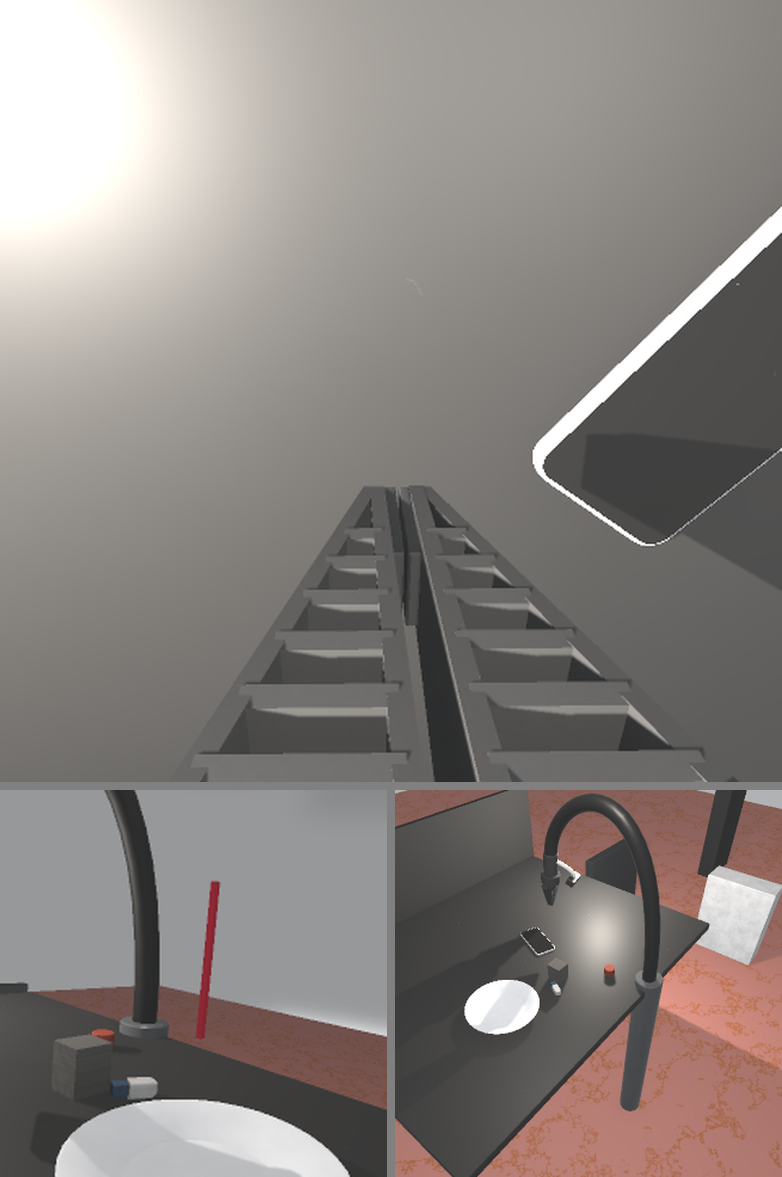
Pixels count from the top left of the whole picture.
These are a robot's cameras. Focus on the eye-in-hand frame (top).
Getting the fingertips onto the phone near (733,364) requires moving 12.2cm to the right, 1.2cm up and 7.2cm forward.
